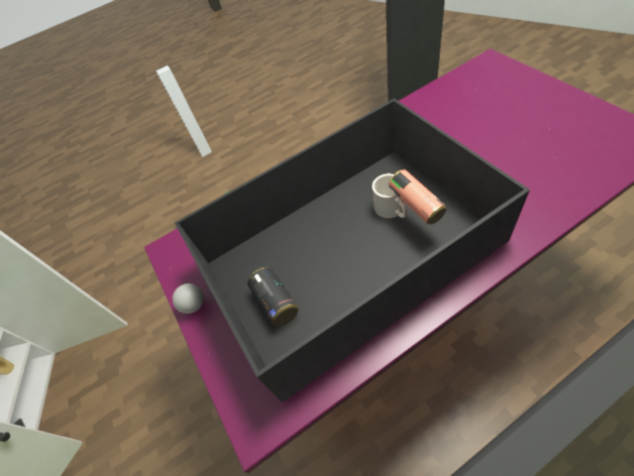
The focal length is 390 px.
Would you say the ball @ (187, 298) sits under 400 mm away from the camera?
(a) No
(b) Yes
(a)
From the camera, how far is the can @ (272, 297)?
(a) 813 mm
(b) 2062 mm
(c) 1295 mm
(a)
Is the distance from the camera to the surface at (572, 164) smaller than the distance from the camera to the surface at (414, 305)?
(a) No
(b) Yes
(a)
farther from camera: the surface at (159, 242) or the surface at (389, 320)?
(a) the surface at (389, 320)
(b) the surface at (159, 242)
(b)
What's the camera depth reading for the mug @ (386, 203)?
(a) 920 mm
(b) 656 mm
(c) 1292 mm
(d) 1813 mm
(a)
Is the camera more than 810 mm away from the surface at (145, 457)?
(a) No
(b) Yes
(b)
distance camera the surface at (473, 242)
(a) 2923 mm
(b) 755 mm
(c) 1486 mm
(b)
